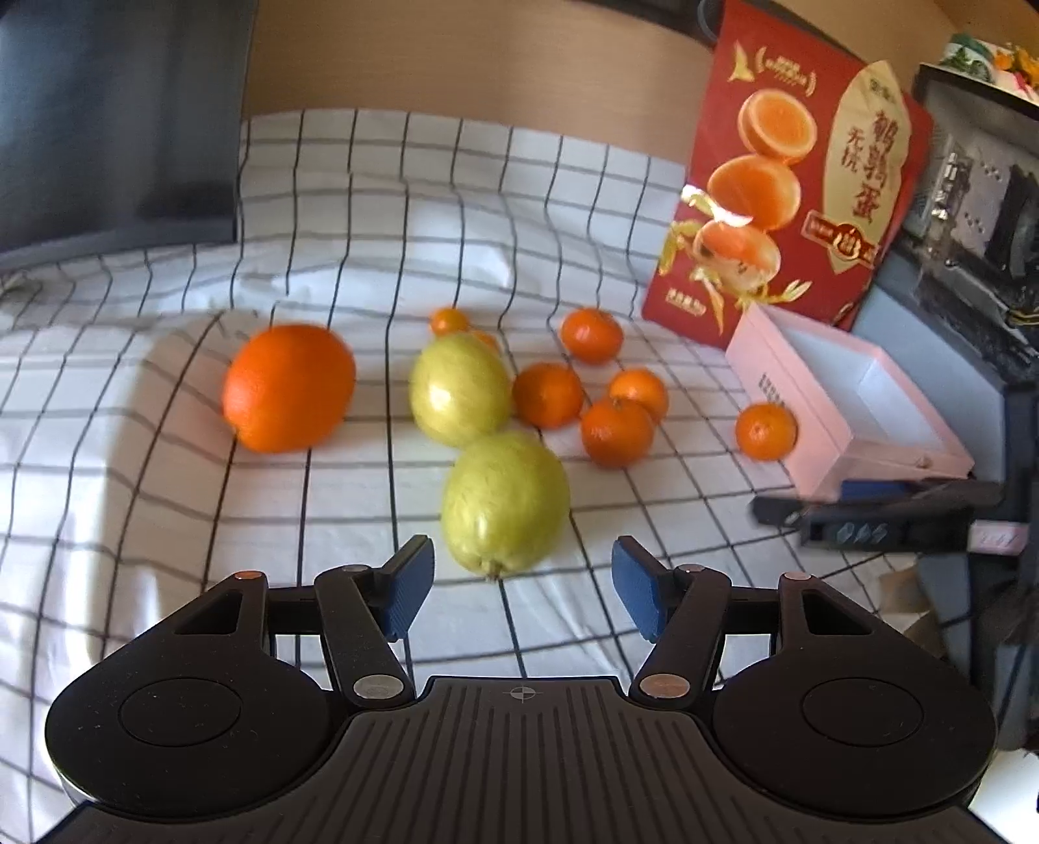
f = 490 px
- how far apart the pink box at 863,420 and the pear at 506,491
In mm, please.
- That's roughly 431 mm.
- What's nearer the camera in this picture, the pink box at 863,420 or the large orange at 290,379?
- I'd say the large orange.
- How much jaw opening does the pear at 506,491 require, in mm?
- Maybe 55 mm.
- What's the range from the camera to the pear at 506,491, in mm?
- Around 201 mm.
